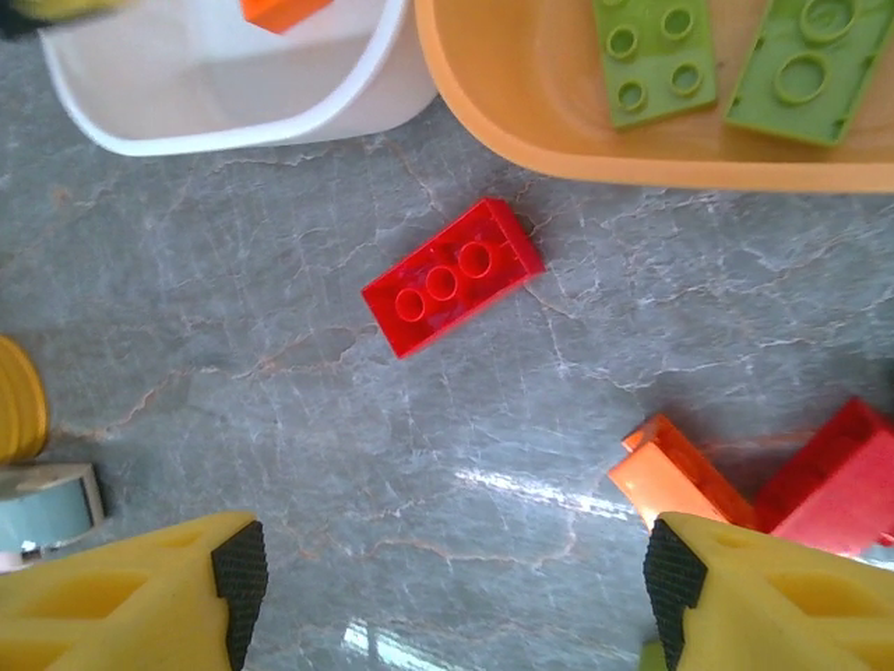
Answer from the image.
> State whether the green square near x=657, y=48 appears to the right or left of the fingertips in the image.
right
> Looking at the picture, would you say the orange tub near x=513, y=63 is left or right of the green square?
left
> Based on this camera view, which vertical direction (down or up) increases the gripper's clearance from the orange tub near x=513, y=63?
down
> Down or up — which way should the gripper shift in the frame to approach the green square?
up
